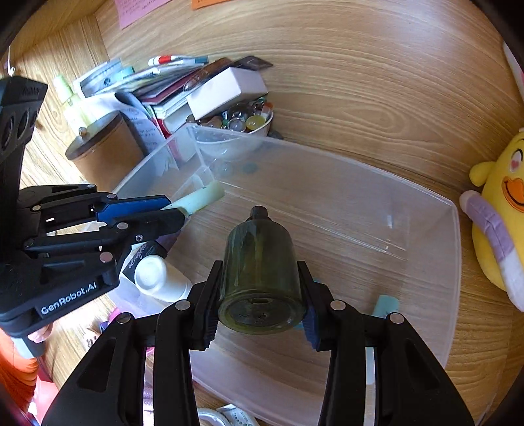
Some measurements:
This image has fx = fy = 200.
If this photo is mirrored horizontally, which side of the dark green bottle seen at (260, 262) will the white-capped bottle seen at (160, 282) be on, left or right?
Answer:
right
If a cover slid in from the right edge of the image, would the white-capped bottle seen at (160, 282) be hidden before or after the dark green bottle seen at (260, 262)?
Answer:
after
